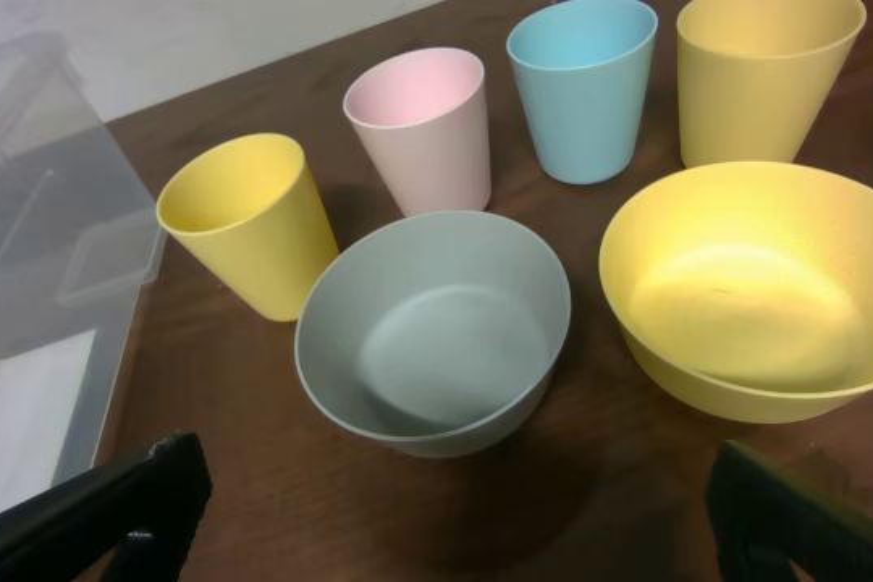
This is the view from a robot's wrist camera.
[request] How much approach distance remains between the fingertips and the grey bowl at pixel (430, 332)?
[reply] approximately 0.165 meters
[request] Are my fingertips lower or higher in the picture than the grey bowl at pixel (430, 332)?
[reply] lower
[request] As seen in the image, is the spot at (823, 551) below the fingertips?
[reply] yes
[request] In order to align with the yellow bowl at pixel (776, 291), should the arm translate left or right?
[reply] right
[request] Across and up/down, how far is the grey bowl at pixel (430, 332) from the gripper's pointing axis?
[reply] left: 0.011 meters, then down: 0.061 meters
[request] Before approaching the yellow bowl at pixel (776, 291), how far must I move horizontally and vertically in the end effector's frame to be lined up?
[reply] right: 0.150 meters, then down: 0.030 meters
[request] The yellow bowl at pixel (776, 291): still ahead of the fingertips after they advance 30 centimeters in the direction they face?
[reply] no
